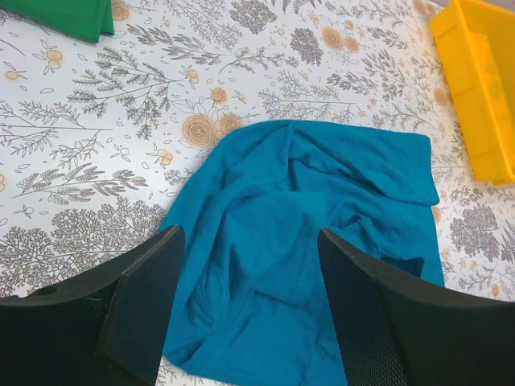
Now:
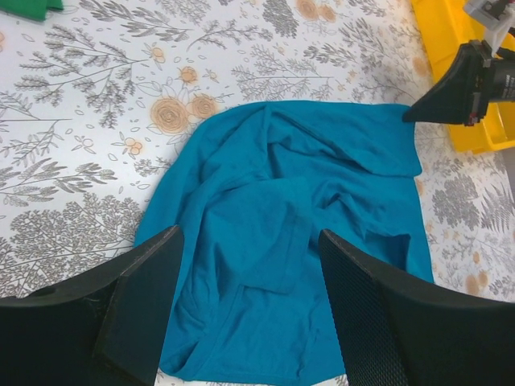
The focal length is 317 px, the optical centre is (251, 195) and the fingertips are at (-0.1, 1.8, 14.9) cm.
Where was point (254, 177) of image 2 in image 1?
[274, 187]
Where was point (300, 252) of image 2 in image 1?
[314, 267]
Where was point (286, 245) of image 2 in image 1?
[300, 257]
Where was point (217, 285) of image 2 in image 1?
[229, 285]
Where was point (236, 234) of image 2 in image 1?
[252, 238]
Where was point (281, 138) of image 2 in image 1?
[301, 155]
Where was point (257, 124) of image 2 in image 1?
[279, 139]
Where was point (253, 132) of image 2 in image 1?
[276, 146]
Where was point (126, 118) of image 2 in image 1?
[160, 131]
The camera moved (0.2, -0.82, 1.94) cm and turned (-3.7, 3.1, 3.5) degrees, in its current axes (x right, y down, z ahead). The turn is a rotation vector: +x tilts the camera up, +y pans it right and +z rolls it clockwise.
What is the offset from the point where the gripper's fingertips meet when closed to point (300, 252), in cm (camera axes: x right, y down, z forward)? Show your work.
In image 1: (314, 267)
Lens distortion: small
With the camera's turn undone = (314, 267) rotated by (3.7, -3.1, -3.5) degrees = (299, 242)
Shift in y = 242 - 252 = -10 px
Pixels from centre = 242 - 195 = 47 px
Depth = (focal length * move down - pixels from centre * move ahead) / shift = (317 * (-0.82) - 47 * 1.94) / (-10) = (-259.94 - 91.18) / (-10) = -351.12 / (-10) = 35.1 cm
Right of the camera = (x - centre x) * depth / focal length = (300 - 251) * 35.1 / 317 = 5.4 cm
Down from the camera = (y - centre y) * depth / focal length = (252 - 195) * 35.1 / 317 = 6.3 cm
From the fingertips = (right, down, depth) - fingertips = (5.4, 6.3, 35.1) - (-0.1, 1.8, 14.9) = (5.5, 4.5, 20.2) cm
Is that point where the fingertips would close? no
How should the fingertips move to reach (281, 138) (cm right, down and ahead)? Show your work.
In image 1: (301, 155)
Lens distortion: small
With the camera's turn undone = (301, 155) rotated by (3.7, -3.1, -3.5) degrees = (281, 132)
Shift in y = 132 - 138 = -6 px, too small to triangulate
Depth ~ 37.7 cm
Right of the camera = (x - centre x) * depth / focal length = (281 - 251) * 37.7 / 317 = 3.6 cm
Down from the camera = (y - centre y) * depth / focal length = (138 - 195) * 37.7 / 317 = -6.8 cm
From the fingertips = (right, down, depth) - fingertips = (3.6, -6.8, 37.7) - (-0.1, 1.8, 14.9) = (3.7, -8.6, 22.8) cm
Is that point where the fingertips would close? no
